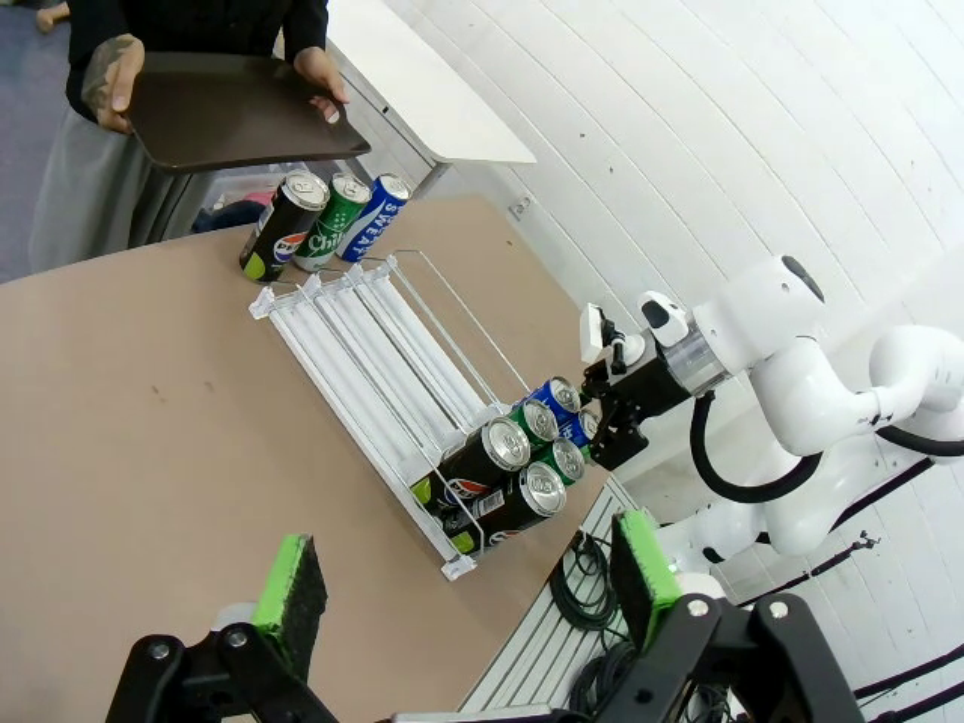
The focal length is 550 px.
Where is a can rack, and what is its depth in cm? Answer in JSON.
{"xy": [410, 405], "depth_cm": 66.0}
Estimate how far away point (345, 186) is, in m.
0.60
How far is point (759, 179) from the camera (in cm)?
165.2
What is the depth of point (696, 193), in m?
1.79
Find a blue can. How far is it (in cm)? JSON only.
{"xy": [558, 392], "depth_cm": 63.7}
